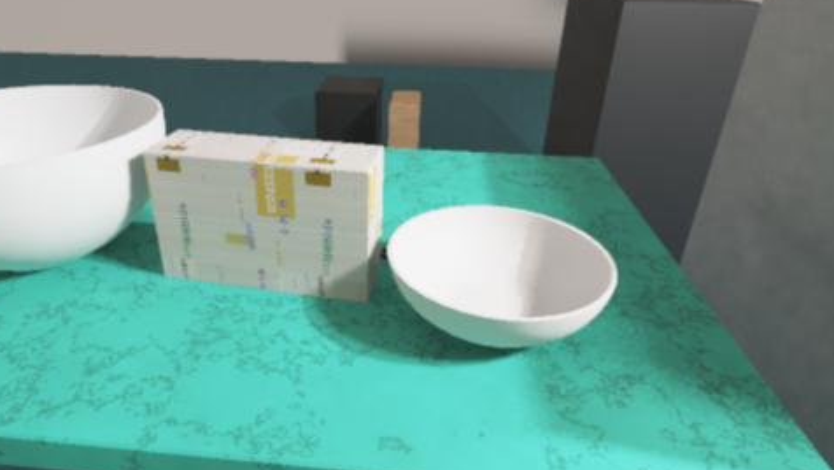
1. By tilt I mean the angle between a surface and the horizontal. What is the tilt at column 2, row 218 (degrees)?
78
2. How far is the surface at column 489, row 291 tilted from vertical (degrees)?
89
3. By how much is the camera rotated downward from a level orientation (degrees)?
28
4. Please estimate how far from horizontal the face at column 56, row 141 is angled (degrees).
69
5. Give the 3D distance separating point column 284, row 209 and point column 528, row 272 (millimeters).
227
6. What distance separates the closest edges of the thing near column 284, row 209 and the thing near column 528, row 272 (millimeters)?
16
